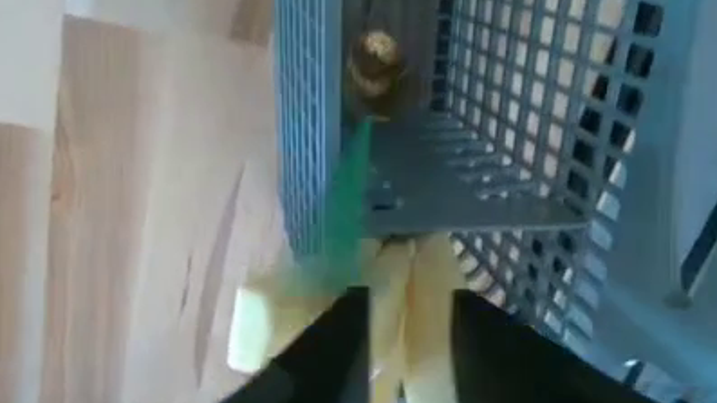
(1) Robot, how far are your fingertips from the gold spoon at x=374, y=64?
Solution: That's about 195 millimetres.
